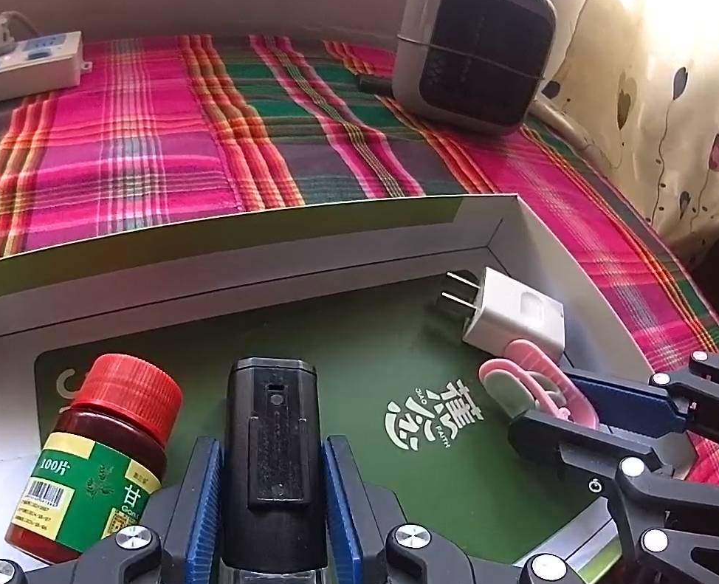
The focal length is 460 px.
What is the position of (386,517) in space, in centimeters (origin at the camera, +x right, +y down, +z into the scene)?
(0.7, 4.5, 8.5)

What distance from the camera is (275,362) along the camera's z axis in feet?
0.418

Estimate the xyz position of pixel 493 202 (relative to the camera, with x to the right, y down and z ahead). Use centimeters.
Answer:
(6.4, -4.2, 20.6)

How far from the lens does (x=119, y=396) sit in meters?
0.096

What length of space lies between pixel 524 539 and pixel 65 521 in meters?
0.139

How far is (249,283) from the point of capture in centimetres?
16.2

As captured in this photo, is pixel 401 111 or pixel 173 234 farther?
pixel 401 111

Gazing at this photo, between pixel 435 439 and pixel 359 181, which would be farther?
pixel 359 181

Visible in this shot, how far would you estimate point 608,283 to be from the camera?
0.858 ft

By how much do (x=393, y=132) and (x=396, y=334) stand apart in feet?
0.595

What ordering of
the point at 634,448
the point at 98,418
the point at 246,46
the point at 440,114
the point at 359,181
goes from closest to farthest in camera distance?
the point at 98,418
the point at 634,448
the point at 359,181
the point at 440,114
the point at 246,46

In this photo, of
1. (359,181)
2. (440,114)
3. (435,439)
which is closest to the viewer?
(435,439)

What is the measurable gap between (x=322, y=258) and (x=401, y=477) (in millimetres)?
85

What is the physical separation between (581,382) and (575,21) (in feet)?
1.688

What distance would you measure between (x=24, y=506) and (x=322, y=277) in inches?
5.18

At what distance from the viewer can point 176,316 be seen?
0.150 metres

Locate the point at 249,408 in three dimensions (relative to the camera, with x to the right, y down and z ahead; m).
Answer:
(-0.029, 0.031, 0.115)

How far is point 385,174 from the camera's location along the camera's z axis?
0.850 ft

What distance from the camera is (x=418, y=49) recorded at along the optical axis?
0.963 feet

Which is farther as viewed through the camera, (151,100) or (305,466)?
(151,100)

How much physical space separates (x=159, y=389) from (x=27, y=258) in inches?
2.43

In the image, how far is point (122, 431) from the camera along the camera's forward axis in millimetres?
91

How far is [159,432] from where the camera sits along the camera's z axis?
100 millimetres
